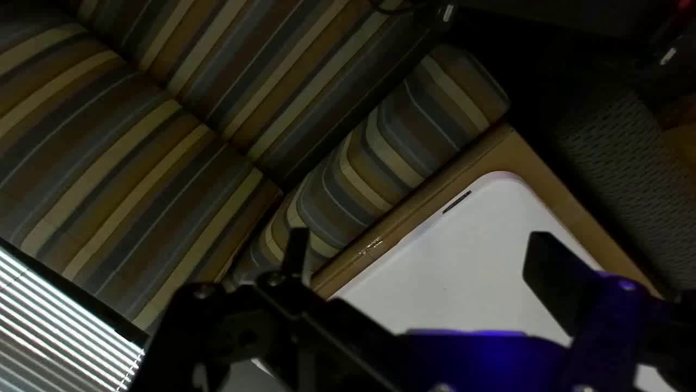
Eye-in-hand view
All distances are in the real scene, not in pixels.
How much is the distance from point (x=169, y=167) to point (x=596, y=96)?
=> I get 74.1 cm.
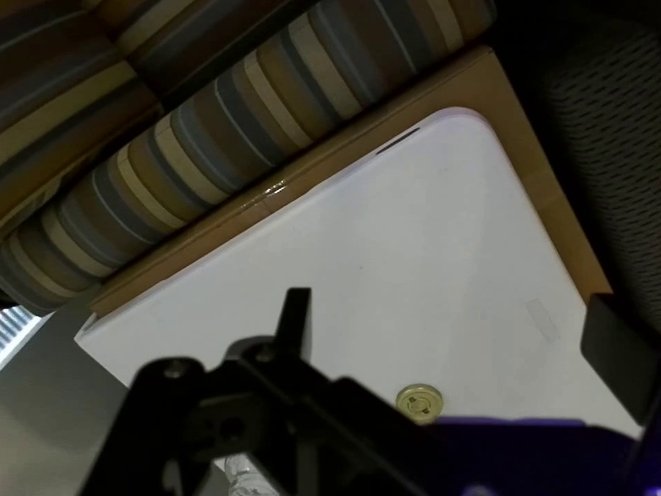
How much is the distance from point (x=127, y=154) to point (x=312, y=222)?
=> I get 26.6 cm.
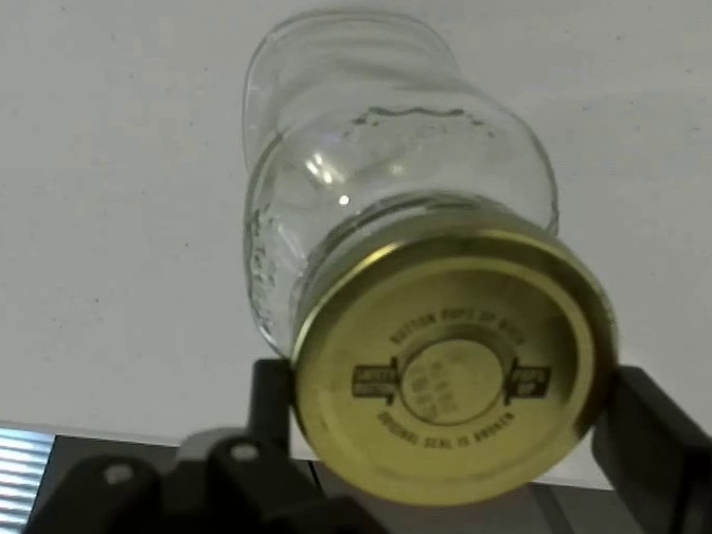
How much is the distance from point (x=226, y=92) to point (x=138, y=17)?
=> I get 4.3 cm.
